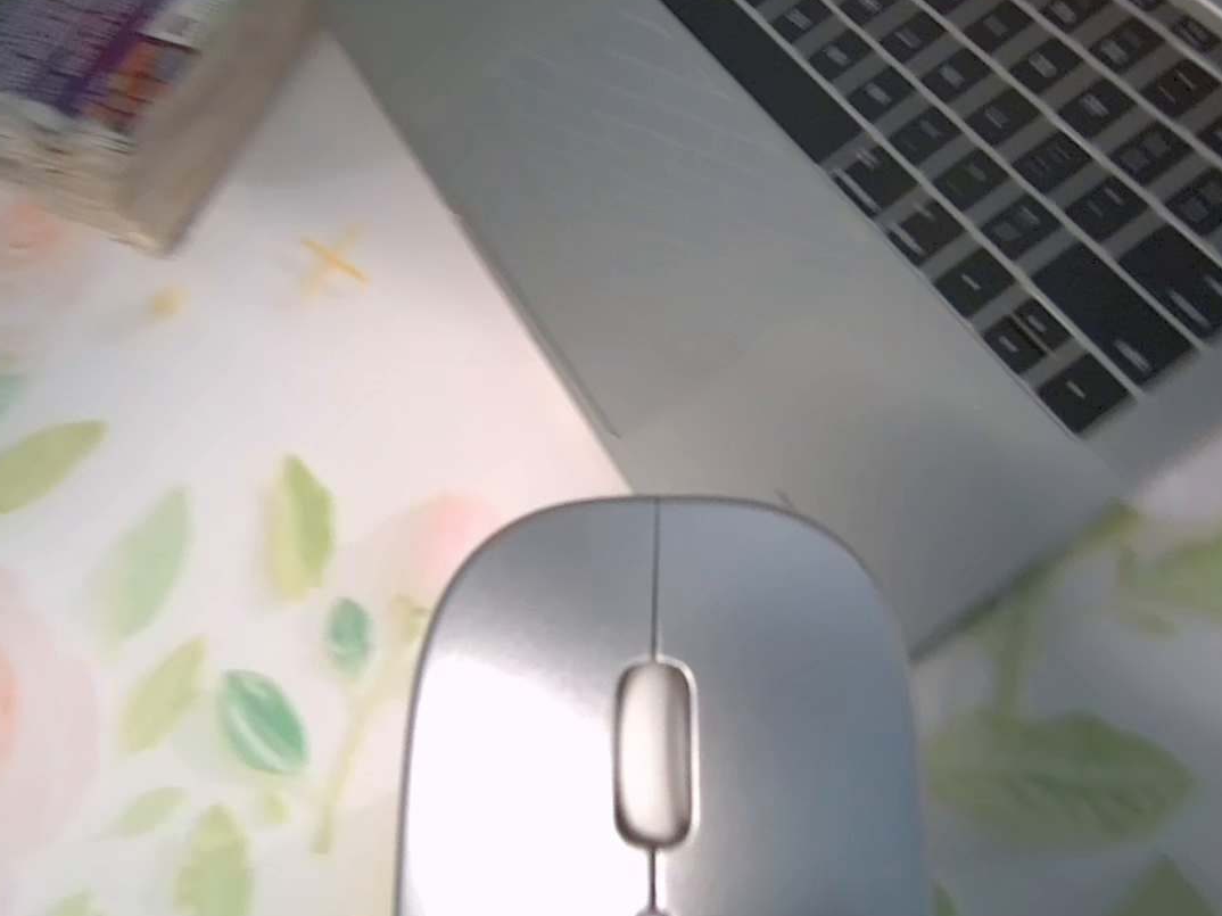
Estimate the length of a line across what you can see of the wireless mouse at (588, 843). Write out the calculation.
Real span ≈ 4.9 cm
Edge pixels: (399, 843), (922, 843)
Span in pixels = 922 − 399 = 523 px
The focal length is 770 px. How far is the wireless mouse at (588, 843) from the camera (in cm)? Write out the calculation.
Depth = focal length × real span / span in pixels = 770 × 4.9 / 523 = 7.2 cm
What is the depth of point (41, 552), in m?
0.251
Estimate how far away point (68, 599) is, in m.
0.243
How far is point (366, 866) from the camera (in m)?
0.197
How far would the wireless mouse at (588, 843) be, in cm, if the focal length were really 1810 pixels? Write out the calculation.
Depth = focal length × real span / span in pixels = 1810 × 4.9 / 523 = 17.0 cm
